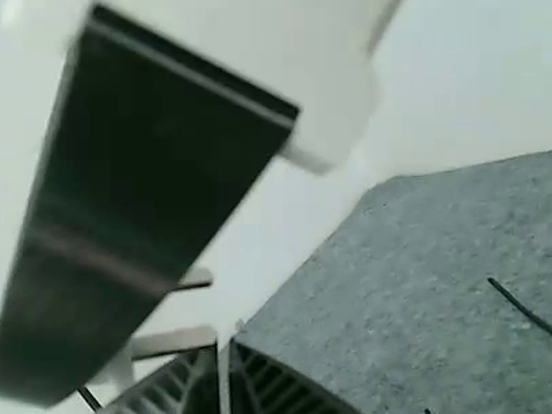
* **measured depth of the spot at pixel 543,12:** 61.8cm
* **the spot at pixel 338,309 z-depth:** 60.0cm
* **range to the spot at pixel 479,190:** 68.7cm
* **the spot at pixel 42,190 depth value:** 6.7cm
* **d(the spot at pixel 42,190, the spot at pixel 479,190):** 67.1cm
* **the spot at pixel 420,140 farther than the spot at pixel 96,187 by:** 71.7cm
* **true distance the spot at pixel 91,313 to the spot at pixel 543,12:** 64.3cm
